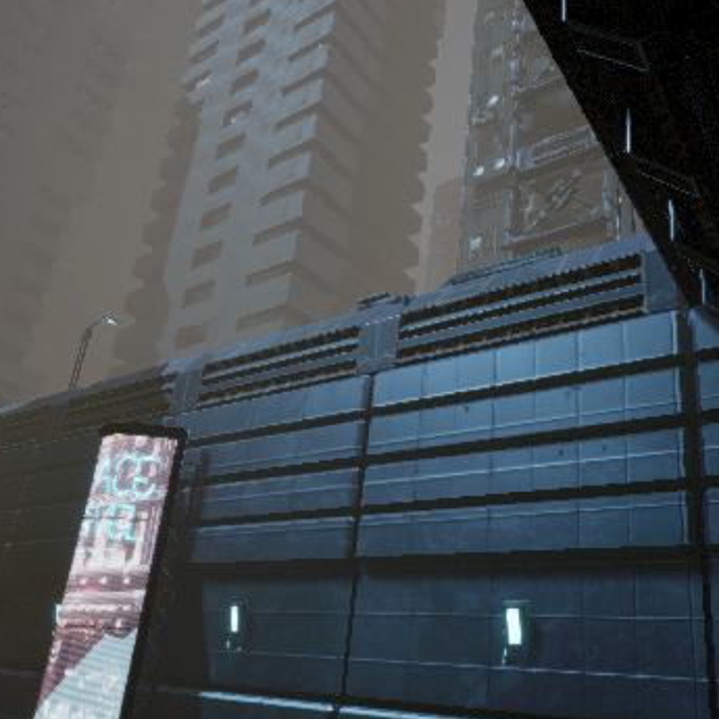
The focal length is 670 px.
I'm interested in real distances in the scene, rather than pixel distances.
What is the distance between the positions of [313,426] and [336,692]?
516 cm

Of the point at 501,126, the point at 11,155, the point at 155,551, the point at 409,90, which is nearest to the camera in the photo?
the point at 155,551

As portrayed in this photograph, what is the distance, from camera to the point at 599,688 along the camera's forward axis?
8.28 meters

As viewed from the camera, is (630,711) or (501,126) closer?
(630,711)

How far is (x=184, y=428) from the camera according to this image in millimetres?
16338

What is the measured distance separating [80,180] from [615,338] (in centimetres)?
6703

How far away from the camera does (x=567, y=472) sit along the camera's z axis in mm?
9628

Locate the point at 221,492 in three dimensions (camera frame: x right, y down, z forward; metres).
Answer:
(-2.83, 2.88, 14.58)

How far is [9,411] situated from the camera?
78.8ft

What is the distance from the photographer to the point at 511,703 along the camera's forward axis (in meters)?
8.98

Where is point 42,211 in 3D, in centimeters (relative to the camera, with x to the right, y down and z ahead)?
(-2680, -1241, 6497)

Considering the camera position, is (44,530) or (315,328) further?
(44,530)

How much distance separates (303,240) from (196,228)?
1098cm

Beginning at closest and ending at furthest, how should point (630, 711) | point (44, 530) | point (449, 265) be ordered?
point (630, 711) < point (44, 530) < point (449, 265)

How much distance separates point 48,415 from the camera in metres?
21.5

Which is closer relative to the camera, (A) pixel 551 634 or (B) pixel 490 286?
(A) pixel 551 634

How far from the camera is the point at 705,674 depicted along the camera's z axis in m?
7.52

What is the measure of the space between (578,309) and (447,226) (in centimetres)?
7049

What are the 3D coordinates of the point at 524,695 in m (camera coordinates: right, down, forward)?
(2.35, 4.82, 8.91)

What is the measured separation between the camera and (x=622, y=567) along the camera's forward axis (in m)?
8.73

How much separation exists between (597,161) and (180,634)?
24038 mm

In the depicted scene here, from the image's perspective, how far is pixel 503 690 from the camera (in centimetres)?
913

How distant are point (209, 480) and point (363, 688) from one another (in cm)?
616
